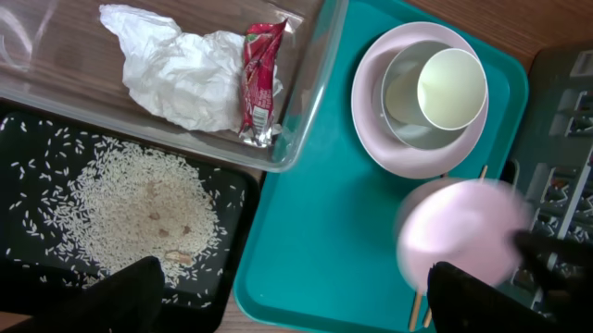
Moving leftward in the image from the cup, is the gripper heading toward or away from the red wrapper?

Toward

In the camera view, which side of the cup, left or right, faces toward the gripper?

Left

